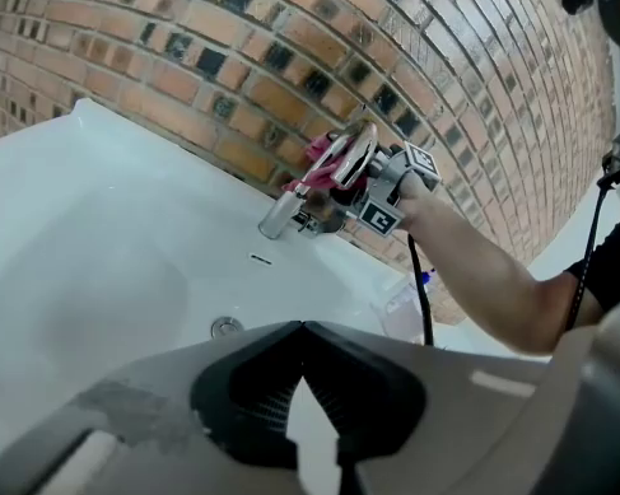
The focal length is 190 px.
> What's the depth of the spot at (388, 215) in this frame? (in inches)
10 inches
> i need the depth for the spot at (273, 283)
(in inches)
14 inches
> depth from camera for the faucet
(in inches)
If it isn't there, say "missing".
13 inches
